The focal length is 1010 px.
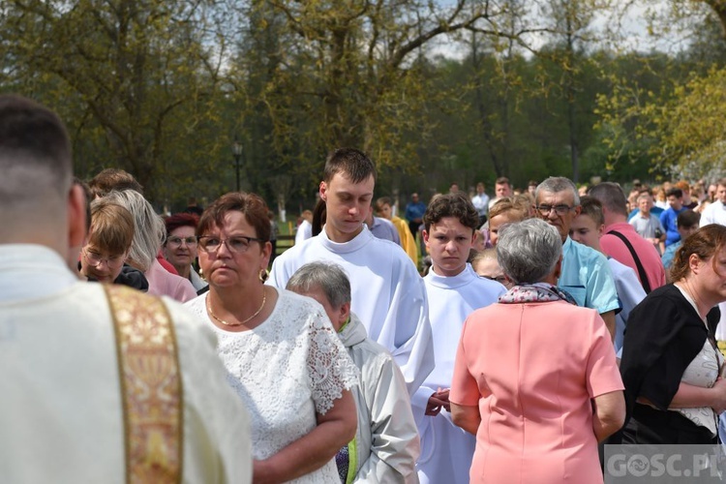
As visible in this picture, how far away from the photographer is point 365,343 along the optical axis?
4273 mm

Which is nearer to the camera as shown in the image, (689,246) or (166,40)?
(689,246)

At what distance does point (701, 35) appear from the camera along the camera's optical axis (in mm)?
23250

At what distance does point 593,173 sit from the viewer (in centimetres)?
6719

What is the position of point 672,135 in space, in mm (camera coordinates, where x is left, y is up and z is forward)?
(-7699, 2663, 25094)

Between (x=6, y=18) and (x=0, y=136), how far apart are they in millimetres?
20576

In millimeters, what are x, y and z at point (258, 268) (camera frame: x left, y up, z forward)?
(358, -92, 3471)

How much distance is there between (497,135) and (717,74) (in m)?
5.24

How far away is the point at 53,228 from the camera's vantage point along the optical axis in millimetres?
1748

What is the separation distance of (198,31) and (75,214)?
20.0 metres

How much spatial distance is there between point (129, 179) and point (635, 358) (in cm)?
294

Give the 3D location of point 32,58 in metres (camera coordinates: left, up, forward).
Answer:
(6.77, 3.76, 20.66)

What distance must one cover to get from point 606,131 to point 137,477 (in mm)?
57030

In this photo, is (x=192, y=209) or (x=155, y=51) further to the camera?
(x=155, y=51)

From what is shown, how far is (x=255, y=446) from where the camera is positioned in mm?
3191

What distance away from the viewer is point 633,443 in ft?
16.2

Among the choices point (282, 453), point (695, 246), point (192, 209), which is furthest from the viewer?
point (192, 209)

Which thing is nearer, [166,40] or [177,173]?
[166,40]

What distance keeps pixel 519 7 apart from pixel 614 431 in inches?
702

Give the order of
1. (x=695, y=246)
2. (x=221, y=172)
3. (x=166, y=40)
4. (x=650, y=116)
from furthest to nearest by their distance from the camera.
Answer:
(x=221, y=172) > (x=650, y=116) > (x=166, y=40) > (x=695, y=246)

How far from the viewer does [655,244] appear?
51.7 feet

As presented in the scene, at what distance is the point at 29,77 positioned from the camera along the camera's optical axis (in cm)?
2114

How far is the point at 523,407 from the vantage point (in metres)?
3.95
